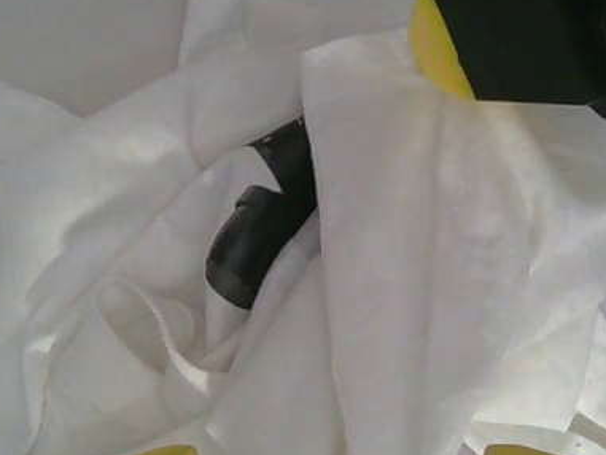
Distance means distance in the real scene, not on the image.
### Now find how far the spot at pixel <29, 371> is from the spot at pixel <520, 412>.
190 mm

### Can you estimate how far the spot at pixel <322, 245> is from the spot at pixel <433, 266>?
37 mm

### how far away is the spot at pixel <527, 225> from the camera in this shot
203 mm

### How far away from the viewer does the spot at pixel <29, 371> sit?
224 mm

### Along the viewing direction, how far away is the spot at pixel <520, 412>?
251 mm

